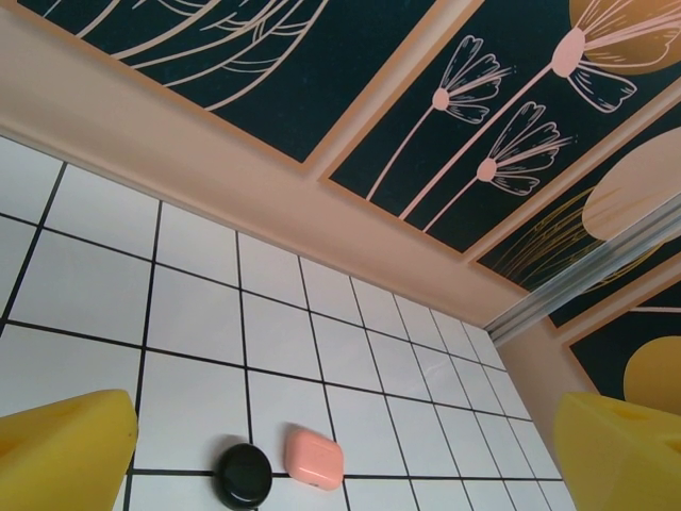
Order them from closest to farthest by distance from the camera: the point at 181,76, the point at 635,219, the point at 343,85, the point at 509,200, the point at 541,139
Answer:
1. the point at 181,76
2. the point at 343,85
3. the point at 541,139
4. the point at 509,200
5. the point at 635,219

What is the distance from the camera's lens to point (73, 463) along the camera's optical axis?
73 mm

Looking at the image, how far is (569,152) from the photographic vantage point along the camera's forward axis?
2.028ft

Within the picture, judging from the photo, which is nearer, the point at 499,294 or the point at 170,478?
the point at 170,478

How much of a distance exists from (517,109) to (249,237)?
1.274 feet

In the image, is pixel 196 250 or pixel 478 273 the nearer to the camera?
pixel 196 250

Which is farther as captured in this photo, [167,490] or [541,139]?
[541,139]

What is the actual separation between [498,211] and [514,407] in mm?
354

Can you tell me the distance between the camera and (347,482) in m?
0.407

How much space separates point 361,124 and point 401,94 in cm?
5.8

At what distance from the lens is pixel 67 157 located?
1.445 ft

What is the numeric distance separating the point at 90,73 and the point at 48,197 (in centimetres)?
12.9

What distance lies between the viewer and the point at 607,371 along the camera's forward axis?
0.767m

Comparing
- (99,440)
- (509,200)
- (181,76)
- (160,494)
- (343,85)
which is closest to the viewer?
(99,440)

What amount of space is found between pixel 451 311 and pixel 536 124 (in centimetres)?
41.9

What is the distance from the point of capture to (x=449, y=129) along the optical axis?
0.545m

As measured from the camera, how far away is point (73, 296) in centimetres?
34.6

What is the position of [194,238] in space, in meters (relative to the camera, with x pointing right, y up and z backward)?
(-0.166, 0.022, -0.485)

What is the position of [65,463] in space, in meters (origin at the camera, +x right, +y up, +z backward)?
(-0.047, -0.035, -0.071)

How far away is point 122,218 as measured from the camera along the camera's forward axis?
0.434 meters

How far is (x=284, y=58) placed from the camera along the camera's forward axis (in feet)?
1.440

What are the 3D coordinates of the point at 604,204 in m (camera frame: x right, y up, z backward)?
(0.461, 0.092, -0.722)

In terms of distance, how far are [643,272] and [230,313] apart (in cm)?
75.5
